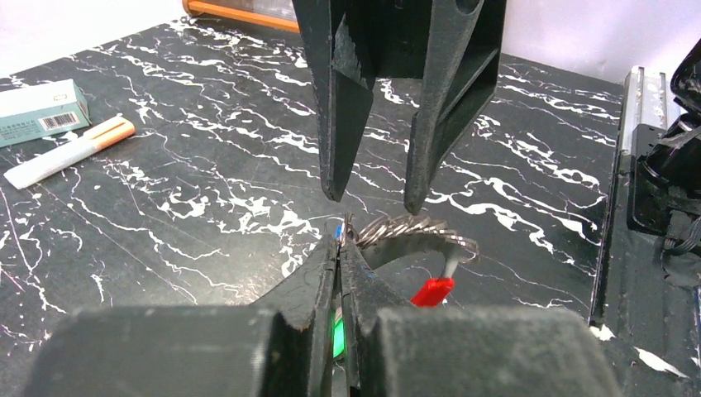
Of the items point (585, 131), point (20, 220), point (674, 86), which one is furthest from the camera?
point (585, 131)

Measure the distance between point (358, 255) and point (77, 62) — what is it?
58.0 cm

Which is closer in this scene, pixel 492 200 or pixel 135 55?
pixel 492 200

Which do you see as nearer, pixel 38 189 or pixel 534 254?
pixel 534 254

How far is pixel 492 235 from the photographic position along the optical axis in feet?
1.027

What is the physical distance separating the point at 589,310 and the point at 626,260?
0.075 metres

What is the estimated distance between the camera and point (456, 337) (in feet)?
0.103

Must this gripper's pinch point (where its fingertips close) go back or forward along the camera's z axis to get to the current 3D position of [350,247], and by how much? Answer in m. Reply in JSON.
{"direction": "back", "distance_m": 0.024}

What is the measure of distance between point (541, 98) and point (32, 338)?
1.928 feet

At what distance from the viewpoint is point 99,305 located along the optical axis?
0.248 m

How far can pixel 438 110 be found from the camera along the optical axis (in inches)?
5.17

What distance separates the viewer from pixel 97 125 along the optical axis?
1.304 ft

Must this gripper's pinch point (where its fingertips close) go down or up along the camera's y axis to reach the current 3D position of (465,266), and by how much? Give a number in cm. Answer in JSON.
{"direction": "down", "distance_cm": 3.4}

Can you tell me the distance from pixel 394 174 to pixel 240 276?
179mm

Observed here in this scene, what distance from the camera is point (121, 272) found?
0.268 metres

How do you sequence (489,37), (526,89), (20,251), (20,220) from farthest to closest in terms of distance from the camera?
(526,89), (20,220), (20,251), (489,37)

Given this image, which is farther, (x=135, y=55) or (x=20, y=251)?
(x=135, y=55)

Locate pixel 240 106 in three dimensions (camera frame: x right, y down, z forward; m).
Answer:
(-0.126, -0.117, 0.438)

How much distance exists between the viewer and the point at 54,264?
0.271 m

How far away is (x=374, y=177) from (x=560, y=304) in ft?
0.627

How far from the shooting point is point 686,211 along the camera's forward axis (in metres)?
0.338

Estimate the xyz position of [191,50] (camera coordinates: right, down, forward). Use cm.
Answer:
(-23.3, -23.1, 54.1)

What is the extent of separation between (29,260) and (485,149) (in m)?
0.434

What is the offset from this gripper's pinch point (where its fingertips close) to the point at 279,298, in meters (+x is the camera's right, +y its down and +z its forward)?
(-0.012, 0.004, -0.068)

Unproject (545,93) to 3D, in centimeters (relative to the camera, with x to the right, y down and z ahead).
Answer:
(28.5, -15.4, 50.2)

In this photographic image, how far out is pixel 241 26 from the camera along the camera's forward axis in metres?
0.617

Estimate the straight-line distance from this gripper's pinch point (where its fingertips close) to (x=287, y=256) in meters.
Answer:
0.146
